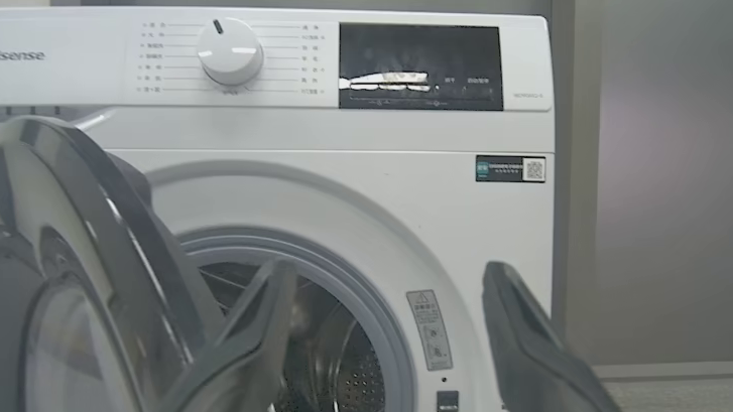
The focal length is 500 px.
From this vantage point, how far off is the spot at (407, 303) in inches?
Answer: 18.2 in.
How much is the distance from the spot at (247, 97) to the spot at (476, 211) in inches?
Answer: 9.0 in.
What depth does the camera see the spot at (446, 345) at in inches?
Answer: 18.2 in.
